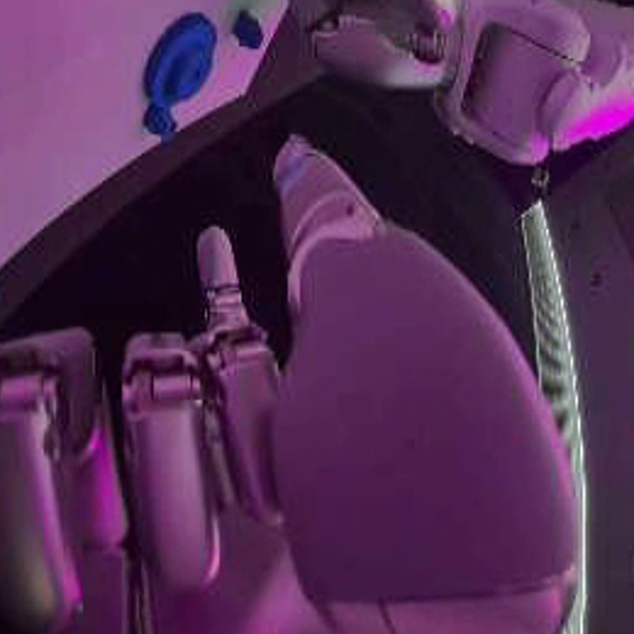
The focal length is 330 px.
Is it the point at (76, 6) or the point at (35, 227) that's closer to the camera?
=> The point at (76, 6)
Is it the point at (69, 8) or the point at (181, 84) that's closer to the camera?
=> The point at (69, 8)
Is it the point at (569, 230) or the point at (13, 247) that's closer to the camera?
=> The point at (13, 247)
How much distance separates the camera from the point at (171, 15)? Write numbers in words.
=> One hundred fifty-five millimetres
